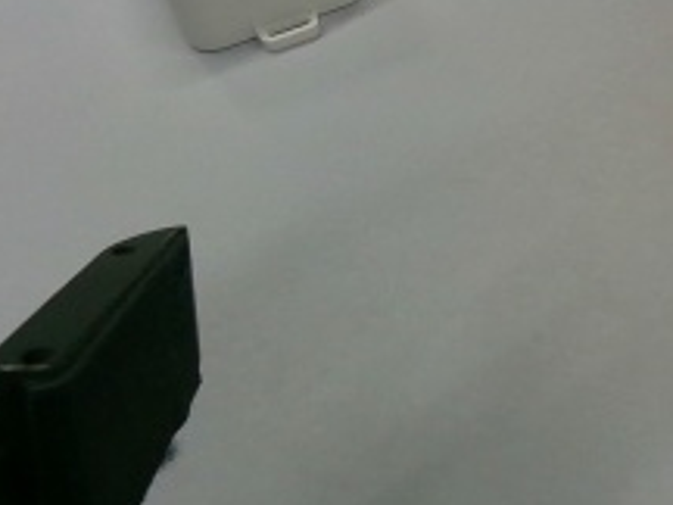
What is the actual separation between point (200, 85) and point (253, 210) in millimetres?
60

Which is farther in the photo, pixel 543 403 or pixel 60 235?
pixel 60 235

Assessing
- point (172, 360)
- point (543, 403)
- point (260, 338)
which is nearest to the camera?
point (172, 360)

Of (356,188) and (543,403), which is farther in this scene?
(356,188)

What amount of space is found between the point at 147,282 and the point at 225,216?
12.2cm

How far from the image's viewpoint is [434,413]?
0.164 meters

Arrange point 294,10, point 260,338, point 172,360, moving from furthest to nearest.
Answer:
point 294,10
point 260,338
point 172,360

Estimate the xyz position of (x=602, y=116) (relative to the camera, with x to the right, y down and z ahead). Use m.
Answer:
(0.084, -0.043, 0.204)

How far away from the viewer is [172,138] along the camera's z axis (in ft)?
0.734

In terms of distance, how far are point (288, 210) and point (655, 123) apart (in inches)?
4.58

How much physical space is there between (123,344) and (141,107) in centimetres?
17.3

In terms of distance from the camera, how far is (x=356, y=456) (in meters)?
0.161

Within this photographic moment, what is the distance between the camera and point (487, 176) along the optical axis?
7.82 inches

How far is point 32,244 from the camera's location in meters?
0.209

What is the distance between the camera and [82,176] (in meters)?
0.221

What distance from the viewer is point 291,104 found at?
22.5 centimetres

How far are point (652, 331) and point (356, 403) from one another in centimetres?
7.7

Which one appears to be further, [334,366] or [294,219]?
[294,219]

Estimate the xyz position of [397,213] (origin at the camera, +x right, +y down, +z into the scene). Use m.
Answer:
(0.018, -0.011, 0.196)

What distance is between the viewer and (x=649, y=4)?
228 mm

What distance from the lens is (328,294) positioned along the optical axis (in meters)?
0.185

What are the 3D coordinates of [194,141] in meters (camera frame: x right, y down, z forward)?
(-0.046, -0.036, 0.222)

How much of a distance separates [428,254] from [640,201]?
0.063 meters
